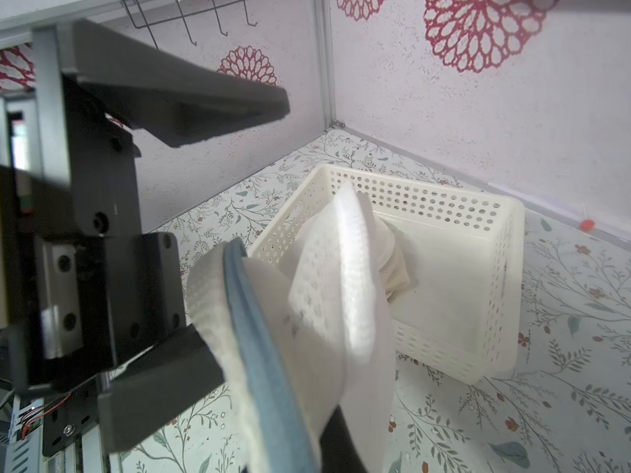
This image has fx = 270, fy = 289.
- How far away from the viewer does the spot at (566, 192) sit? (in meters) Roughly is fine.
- 0.49 m
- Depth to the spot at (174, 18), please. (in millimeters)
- 493 mm
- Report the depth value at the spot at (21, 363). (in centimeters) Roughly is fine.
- 7 cm
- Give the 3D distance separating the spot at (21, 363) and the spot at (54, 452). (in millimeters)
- 418 mm
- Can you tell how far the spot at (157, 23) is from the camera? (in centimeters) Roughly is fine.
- 48 cm
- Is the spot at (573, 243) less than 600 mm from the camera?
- yes
